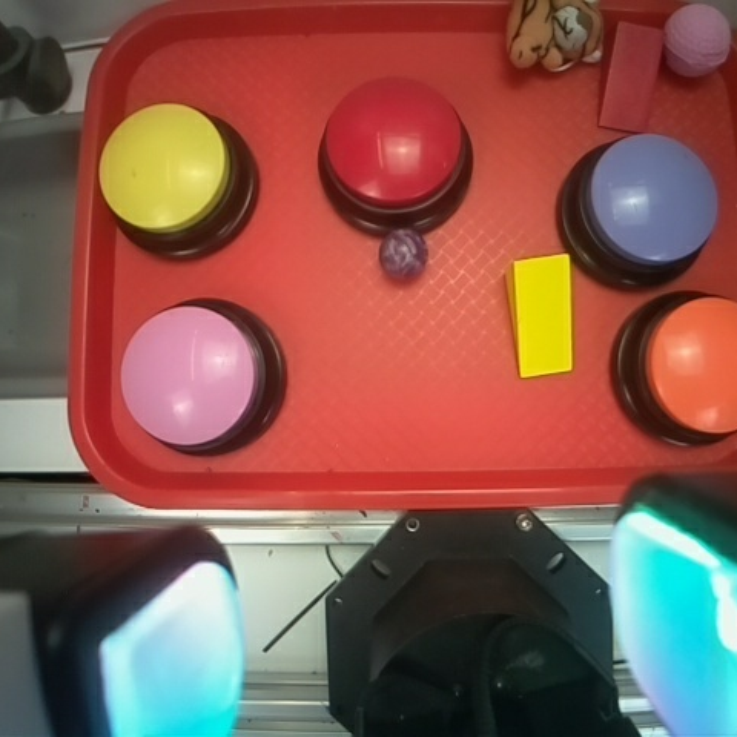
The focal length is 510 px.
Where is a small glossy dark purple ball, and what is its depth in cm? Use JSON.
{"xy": [401, 254], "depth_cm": 26.2}
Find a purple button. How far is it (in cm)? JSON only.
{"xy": [651, 197], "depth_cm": 25.3}
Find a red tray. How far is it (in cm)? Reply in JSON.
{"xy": [424, 485], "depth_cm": 26.9}
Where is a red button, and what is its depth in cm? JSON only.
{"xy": [395, 142], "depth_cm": 25.2}
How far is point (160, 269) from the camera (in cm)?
28.5
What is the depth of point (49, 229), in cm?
29.6
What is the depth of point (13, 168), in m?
0.298
